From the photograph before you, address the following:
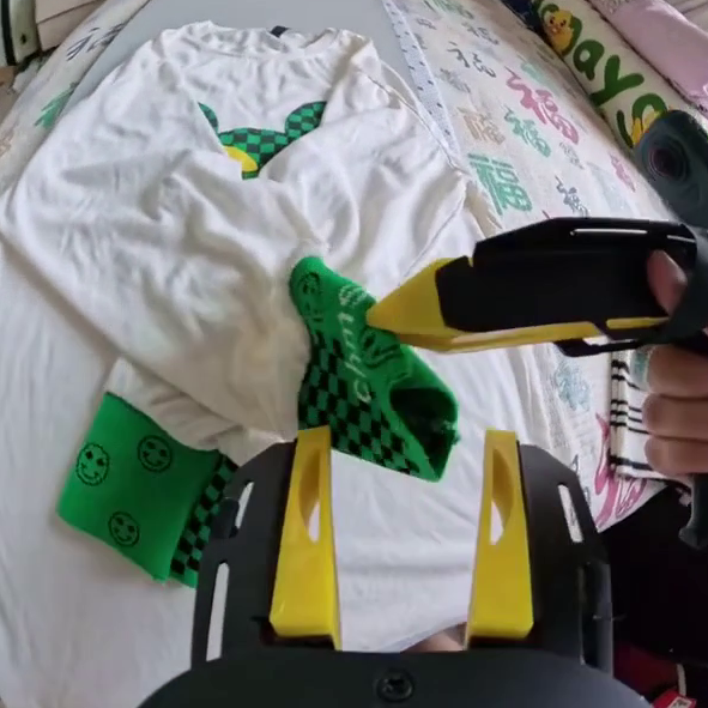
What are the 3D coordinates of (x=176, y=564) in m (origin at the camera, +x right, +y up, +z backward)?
(-0.122, -0.128, -0.176)

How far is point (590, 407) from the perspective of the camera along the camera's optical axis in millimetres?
375

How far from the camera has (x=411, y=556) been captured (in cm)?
23.8

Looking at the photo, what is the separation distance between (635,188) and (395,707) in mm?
1126

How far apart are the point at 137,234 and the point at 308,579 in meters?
0.292

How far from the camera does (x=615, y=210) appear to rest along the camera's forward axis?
55.4cm

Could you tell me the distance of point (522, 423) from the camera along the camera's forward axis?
324mm

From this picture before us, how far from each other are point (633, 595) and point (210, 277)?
126.3 centimetres

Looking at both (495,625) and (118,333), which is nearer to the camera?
(495,625)

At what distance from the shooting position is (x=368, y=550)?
0.229 m

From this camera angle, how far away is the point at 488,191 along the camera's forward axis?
1.328 feet

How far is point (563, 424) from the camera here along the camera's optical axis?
34.8cm

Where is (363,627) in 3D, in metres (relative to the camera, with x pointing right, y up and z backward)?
(0.001, -0.213, -0.208)

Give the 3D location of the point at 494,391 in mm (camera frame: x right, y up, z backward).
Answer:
(138, -34, -313)

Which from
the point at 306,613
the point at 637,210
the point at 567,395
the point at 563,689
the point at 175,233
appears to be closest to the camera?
the point at 563,689

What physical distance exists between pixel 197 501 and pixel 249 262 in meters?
0.179

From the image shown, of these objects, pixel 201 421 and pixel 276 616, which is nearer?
pixel 276 616

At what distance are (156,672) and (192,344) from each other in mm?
244

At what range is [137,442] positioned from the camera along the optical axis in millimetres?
190

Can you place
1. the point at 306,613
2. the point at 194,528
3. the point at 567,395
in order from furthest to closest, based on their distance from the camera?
the point at 567,395 → the point at 194,528 → the point at 306,613

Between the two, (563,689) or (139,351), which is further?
(139,351)

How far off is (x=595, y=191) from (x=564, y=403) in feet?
1.628

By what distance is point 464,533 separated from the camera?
0.259 m
